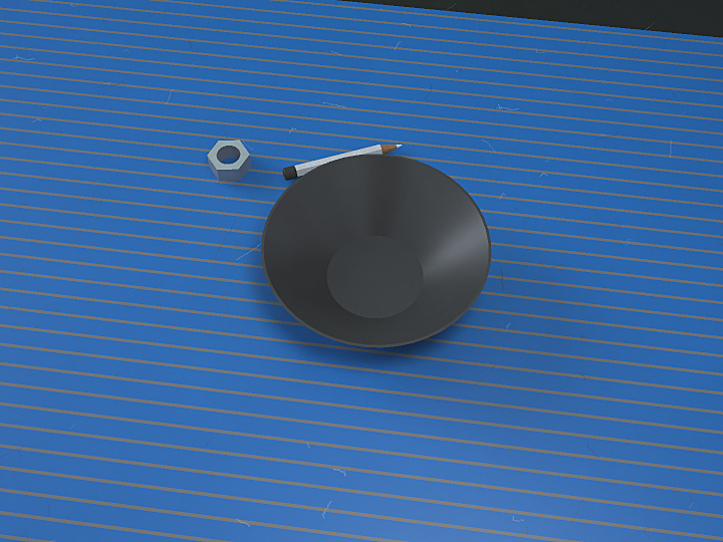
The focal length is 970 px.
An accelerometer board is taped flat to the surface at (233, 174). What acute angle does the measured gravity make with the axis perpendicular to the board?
88 deg.
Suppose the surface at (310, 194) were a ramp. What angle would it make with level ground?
45 deg.
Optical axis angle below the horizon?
59 deg.
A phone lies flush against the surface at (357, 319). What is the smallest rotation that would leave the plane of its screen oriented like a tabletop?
42 deg.
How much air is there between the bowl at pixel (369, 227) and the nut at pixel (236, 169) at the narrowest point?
6.2cm.
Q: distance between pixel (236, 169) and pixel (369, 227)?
10.2cm.
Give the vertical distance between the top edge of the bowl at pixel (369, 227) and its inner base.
3.7cm.
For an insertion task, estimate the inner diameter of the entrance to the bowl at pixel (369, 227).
13.9cm.
